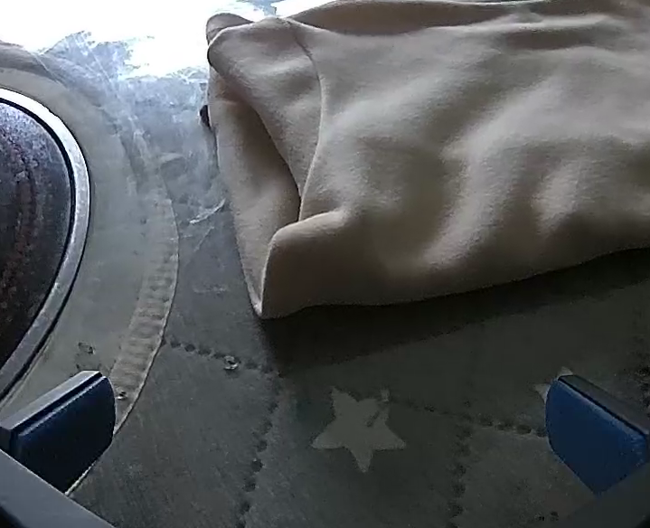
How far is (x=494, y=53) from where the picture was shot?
0.265 m

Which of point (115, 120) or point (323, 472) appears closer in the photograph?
point (323, 472)

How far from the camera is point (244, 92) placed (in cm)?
24.4

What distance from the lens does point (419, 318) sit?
205mm

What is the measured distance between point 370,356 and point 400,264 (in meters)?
0.028

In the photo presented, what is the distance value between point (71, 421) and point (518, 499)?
0.367ft

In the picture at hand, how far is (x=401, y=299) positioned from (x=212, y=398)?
0.062 m

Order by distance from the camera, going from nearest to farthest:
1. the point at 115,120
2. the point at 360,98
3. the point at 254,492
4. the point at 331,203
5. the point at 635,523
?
1. the point at 635,523
2. the point at 254,492
3. the point at 331,203
4. the point at 360,98
5. the point at 115,120

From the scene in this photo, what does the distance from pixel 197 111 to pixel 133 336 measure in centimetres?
11.9

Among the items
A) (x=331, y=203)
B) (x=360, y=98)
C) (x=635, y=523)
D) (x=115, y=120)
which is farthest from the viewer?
(x=115, y=120)

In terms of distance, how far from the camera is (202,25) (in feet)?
1.094

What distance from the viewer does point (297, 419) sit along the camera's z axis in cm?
18.1

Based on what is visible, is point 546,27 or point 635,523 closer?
point 635,523

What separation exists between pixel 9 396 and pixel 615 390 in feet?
0.595

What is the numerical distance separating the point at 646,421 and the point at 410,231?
0.348ft

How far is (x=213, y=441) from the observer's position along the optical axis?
176 mm

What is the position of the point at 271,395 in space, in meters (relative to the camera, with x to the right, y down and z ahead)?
(-0.015, 0.037, 0.186)

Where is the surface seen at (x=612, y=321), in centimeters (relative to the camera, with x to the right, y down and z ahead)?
(9.3, 2.0, 20.3)

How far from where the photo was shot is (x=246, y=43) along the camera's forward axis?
0.258m

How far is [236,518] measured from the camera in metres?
0.161

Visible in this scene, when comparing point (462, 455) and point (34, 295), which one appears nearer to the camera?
point (462, 455)

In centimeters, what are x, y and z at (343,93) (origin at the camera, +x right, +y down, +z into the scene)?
(0.7, -6.2, 24.1)

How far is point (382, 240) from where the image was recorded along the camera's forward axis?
7.56 inches
